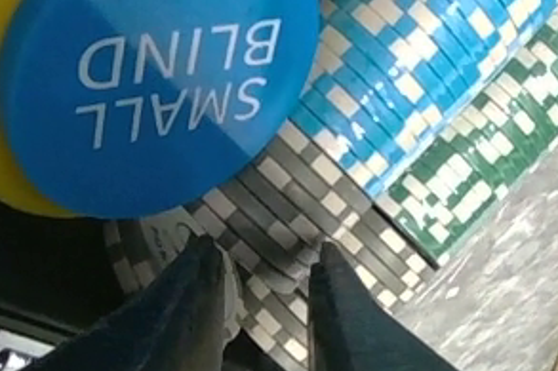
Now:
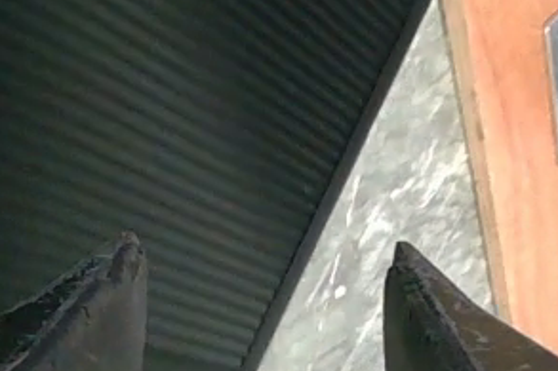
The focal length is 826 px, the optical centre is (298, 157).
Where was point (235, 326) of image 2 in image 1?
out of view
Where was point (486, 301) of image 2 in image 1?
out of view
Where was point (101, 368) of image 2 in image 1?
on the gripper
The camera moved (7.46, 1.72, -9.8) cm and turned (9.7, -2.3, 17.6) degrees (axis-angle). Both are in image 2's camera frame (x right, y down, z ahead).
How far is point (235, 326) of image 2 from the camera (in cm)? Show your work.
Match in image 1: out of view, so can't triangulate
Depth by eye ≈ 27.1 cm
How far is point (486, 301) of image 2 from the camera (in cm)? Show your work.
Match in image 1: out of view, so can't triangulate
Depth by eye ≈ 51.9 cm
